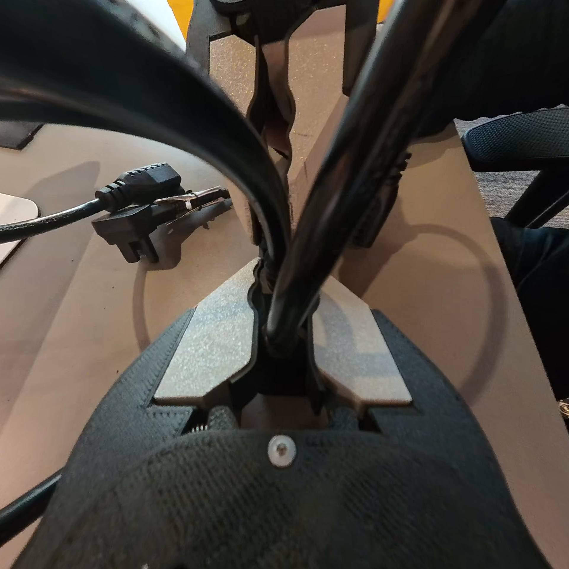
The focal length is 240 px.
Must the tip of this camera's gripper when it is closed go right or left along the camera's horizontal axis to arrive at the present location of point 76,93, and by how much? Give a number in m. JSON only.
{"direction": "left", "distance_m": 0.026}

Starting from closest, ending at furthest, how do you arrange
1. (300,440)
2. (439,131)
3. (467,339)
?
1. (300,440)
2. (467,339)
3. (439,131)

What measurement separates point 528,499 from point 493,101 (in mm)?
297

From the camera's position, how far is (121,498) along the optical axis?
0.142 feet

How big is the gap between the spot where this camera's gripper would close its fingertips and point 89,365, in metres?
0.155

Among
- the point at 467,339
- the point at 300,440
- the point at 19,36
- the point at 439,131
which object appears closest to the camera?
the point at 19,36

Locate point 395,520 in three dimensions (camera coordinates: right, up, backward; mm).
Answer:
(19, -41, -41)

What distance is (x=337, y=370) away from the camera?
7.1 cm

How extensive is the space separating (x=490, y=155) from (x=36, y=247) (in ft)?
1.616

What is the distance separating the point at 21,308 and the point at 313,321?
24.4 centimetres

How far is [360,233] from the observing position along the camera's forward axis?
158mm

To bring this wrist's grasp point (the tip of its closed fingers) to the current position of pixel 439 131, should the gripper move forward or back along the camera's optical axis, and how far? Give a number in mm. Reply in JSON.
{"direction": "forward", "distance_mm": 78}

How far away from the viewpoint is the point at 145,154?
258mm

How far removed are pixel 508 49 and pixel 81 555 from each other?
34.9cm

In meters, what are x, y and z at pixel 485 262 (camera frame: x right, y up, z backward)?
(0.146, 0.016, -0.174)

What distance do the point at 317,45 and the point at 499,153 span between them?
1.002ft

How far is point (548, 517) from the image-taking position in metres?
0.116

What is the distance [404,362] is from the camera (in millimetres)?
74

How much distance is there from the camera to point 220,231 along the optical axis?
0.678ft

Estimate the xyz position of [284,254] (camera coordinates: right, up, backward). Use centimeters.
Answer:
(0.0, 1.1, -8.6)

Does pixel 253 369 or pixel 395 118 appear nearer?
pixel 395 118

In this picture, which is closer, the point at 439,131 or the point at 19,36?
the point at 19,36

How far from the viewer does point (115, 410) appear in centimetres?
6.1

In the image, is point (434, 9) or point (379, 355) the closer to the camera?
point (434, 9)

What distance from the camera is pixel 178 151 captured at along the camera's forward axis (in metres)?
0.256

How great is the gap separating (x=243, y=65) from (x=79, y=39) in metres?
0.116

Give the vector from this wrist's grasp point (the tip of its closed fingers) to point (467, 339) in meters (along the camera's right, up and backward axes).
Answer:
(0.118, -0.050, 0.000)
